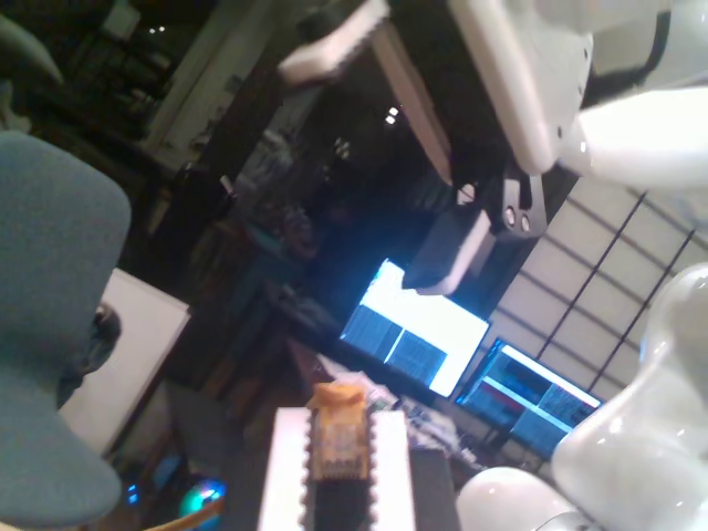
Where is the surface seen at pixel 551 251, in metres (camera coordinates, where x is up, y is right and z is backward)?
(0.067, 0.693, -2.390)

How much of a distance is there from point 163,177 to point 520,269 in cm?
142.0

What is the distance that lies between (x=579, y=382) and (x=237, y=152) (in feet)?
5.058

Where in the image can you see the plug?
(337, 437)

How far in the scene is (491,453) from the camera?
85.64 inches

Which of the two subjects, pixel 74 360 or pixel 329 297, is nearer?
pixel 74 360

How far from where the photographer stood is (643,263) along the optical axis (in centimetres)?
240.8

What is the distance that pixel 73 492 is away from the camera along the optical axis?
1.232m

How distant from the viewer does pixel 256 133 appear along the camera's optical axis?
2673mm

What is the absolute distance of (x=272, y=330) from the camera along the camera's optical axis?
2432 millimetres

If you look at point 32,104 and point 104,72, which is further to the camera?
point 104,72

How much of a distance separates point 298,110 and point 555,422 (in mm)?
1723

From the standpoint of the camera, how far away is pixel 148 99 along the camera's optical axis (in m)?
3.199

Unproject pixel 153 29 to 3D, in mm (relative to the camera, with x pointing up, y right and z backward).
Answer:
(1138, -953, -3211)

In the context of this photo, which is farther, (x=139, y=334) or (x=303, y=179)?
(x=303, y=179)

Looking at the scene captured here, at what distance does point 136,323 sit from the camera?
215.9 cm

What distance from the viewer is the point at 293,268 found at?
2.885 m

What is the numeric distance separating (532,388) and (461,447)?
339 millimetres
